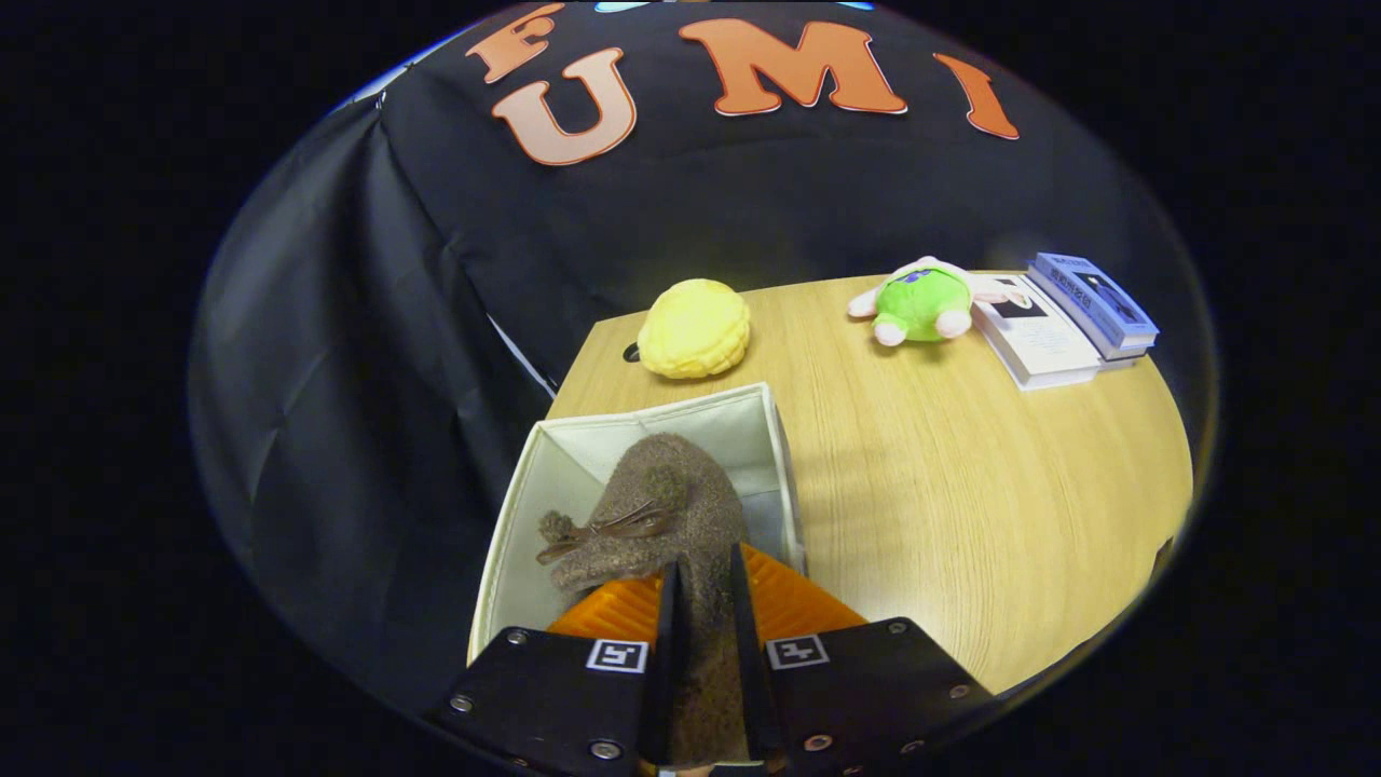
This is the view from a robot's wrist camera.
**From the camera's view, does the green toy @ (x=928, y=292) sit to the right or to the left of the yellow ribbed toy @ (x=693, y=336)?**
right

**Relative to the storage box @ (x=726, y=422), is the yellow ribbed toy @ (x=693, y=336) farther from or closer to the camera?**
farther

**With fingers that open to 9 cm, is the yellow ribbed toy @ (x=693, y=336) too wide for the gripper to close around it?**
yes

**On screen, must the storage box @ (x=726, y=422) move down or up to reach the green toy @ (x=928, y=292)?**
up

